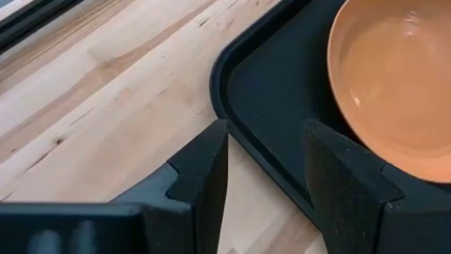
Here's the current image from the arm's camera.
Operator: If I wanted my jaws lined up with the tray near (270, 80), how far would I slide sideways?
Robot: 25 mm right, roughly.
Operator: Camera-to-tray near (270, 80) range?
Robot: Somewhere near 390 mm.
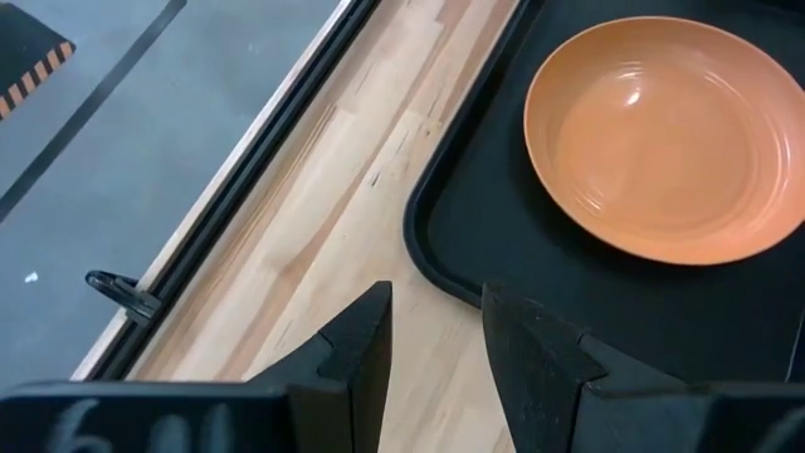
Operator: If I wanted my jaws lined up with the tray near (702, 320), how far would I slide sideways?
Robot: 238 mm right, roughly.
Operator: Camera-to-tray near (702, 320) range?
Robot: Somewhere near 337 mm.
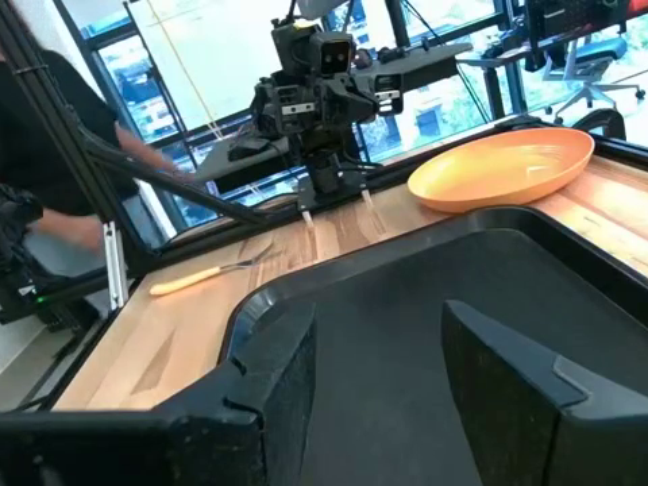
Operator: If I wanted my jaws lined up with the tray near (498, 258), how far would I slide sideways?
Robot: 149 mm right, roughly.
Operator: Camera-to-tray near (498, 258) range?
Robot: Somewhere near 449 mm.
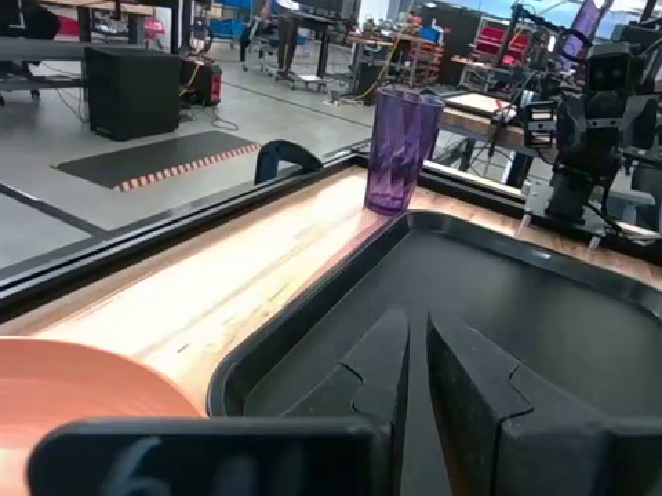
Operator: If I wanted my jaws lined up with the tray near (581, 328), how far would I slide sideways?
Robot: 194 mm right, roughly.
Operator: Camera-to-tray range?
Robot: Somewhere near 457 mm.
